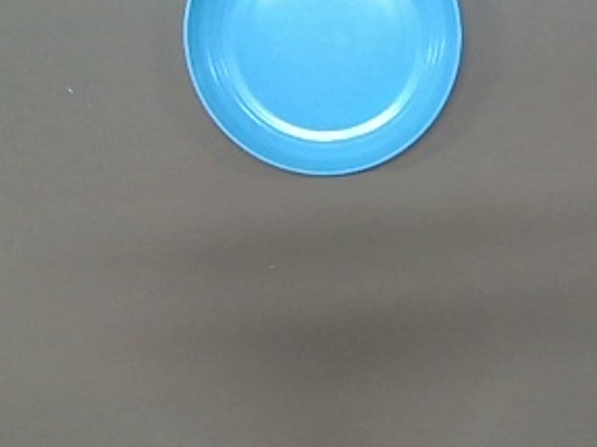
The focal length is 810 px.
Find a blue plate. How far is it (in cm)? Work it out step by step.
Pixel: (321, 11)
Edges: (186, 35), (460, 35)
Apparent size = 460 − 186 = 274 px
Physical size ≈ 19.6 cm
Distance = focal length × physical size / apparent size = 810 × 19.6 / 274 = 57.9 cm
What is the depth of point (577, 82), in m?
0.606
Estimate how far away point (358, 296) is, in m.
0.640
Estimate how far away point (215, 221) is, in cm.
62.7
